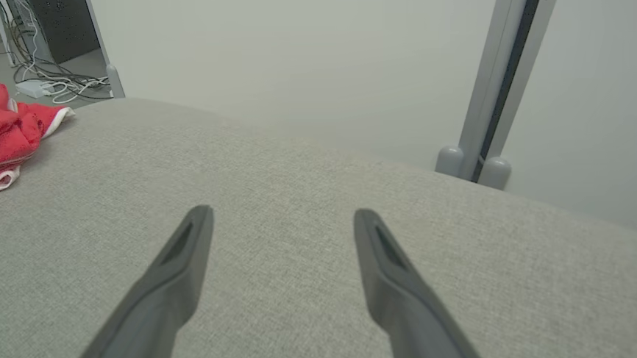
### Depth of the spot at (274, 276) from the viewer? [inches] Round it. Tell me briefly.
The estimated depth of the spot at (274, 276) from the camera is 9 inches.

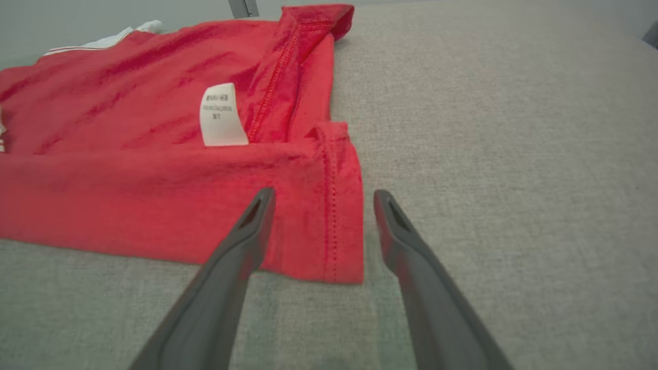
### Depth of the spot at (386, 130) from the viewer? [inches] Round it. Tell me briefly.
The estimated depth of the spot at (386, 130) from the camera is 6 inches.

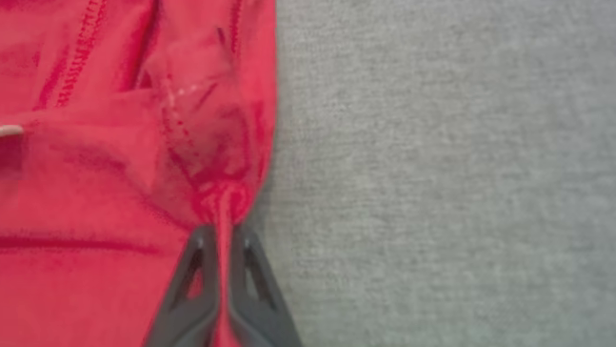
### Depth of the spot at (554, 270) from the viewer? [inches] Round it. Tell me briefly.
The estimated depth of the spot at (554, 270) from the camera is 4 inches.

